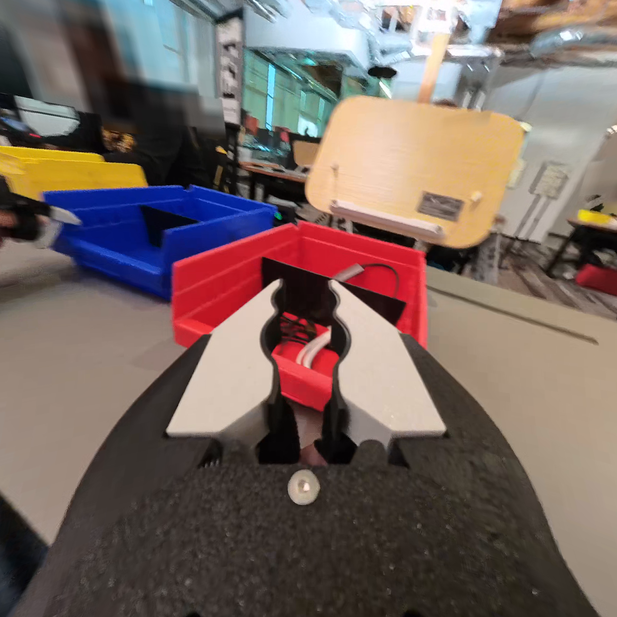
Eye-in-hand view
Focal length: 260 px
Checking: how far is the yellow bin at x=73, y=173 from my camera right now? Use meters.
0.683 meters
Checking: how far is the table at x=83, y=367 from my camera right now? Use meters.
0.242 meters
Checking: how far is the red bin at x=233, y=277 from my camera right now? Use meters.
0.303 meters
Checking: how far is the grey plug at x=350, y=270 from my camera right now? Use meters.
0.424 meters
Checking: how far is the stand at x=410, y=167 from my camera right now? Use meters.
0.477 meters
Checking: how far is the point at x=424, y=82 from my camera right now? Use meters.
3.944 meters
